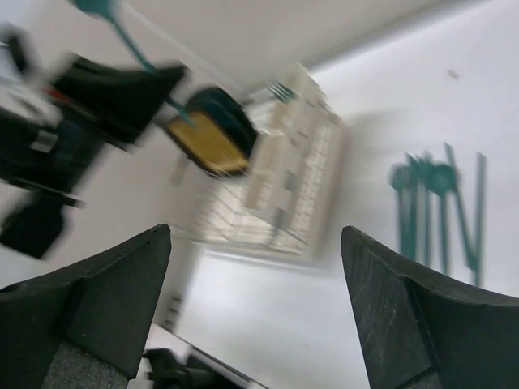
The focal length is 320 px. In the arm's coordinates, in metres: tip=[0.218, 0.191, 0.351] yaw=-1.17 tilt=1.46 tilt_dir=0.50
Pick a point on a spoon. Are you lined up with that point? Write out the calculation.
Spoon: at (442, 178)
Where the gripper would land if it went straight down: (466, 323)
Error right in the picture: about 0.025 m, ignoring height (the point only appears left of the landing spot because of the viewpoint)
Error up in the picture: about 0.183 m
Picture right, in the arm's axes = (cos(yaw), sin(yaw)) = (cos(-1.17), sin(-1.17)) = (0.390, -0.921)
Picture up, in the arm's axes = (-sin(yaw), cos(yaw)) = (0.921, 0.390)
Move = error right * picture right + error up * picture up = 0.025 * (0.390, -0.921) + 0.183 * (0.921, 0.390) = (0.178, 0.048) m
New position = tip + move = (0.218, 0.191) + (0.178, 0.048) = (0.396, 0.239) m
Distance to move = sqrt(0.178^2 + 0.048^2) = 0.184 m
Lined up (within 0.02 m)? 0.184 >= 0.02, so no
